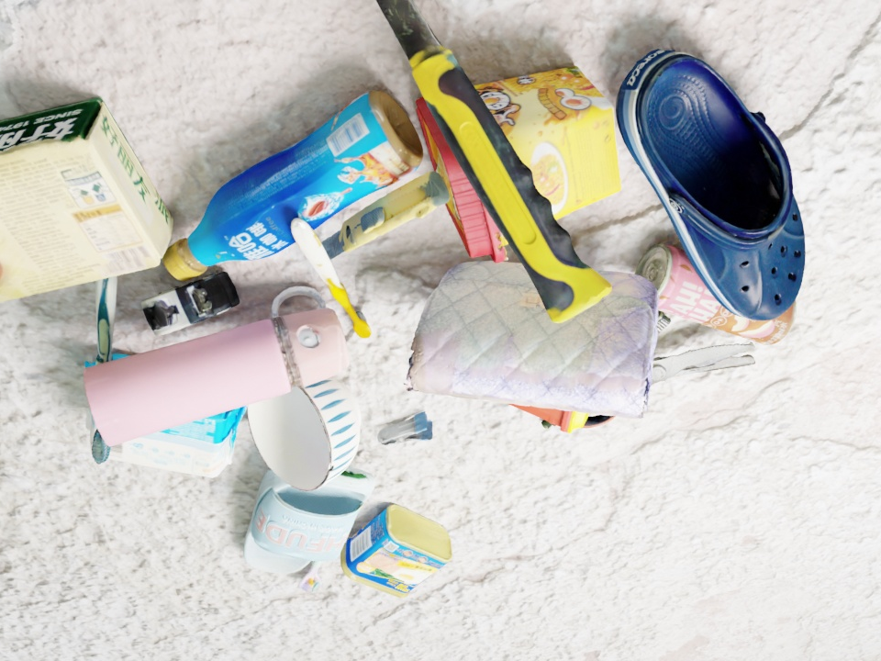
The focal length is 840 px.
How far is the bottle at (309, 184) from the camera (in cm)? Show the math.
Edges: (168, 271), (409, 117)
Real span across the line of sight: about 21.5 cm
Span in pixels = sqrt((409 - 168)^2 + (271 - 117)^2) = 286 px
Distance = focal length * real span / span in pixels = 840 * 21.5 / 286 = 63.1 cm
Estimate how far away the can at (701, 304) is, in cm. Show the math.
Edges: (639, 264), (784, 337)
Real span across the line of sight: about 14.7 cm
Span in pixels = sqrt((784 - 639)^2 + (337 - 264)^2) = 162 px
Distance = focal length * real span / span in pixels = 840 * 14.7 / 162 = 76.2 cm
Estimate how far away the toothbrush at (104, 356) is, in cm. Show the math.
Edges: (107, 278), (99, 463)
Real span across the line of sight: about 15.2 cm
Span in pixels = sqrt((107 - 99)^2 + (463 - 278)^2) = 185 px
Distance = focal length * real span / span in pixels = 840 * 15.2 / 185 = 69.0 cm
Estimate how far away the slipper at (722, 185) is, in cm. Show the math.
Edges: (650, 51), (790, 308)
Real span across the line of sight: about 22.7 cm
Span in pixels = sqrt((790 - 650)^2 + (308 - 51)^2) = 293 px
Distance = focal length * real span / span in pixels = 840 * 22.7 / 293 = 65.1 cm
